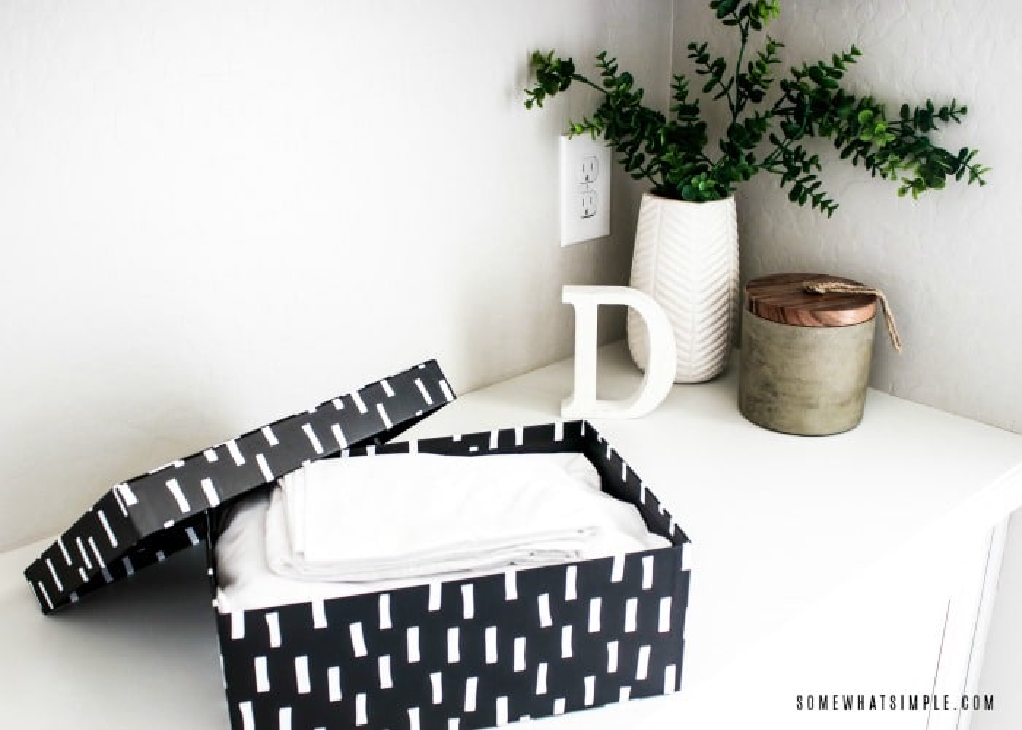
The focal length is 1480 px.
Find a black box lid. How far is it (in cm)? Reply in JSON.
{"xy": [221, 481], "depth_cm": 102.3}
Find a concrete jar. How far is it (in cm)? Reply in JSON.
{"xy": [805, 355], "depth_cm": 131.3}
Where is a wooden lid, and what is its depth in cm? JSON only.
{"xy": [806, 302], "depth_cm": 131.9}
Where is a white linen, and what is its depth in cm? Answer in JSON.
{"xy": [418, 523], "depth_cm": 104.3}
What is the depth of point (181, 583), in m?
1.148
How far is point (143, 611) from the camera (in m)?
1.121
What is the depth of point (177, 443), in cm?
125.9
